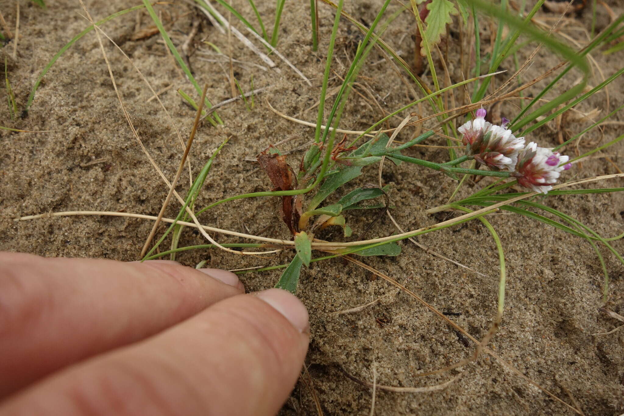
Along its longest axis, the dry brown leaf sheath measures 2.0 cm.
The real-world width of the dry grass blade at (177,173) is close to 0.1 cm.
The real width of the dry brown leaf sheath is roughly 0.7 cm.
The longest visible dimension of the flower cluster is 2.5 cm.
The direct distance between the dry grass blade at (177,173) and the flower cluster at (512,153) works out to 7.9 cm.
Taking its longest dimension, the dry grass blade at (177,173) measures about 4.4 cm.
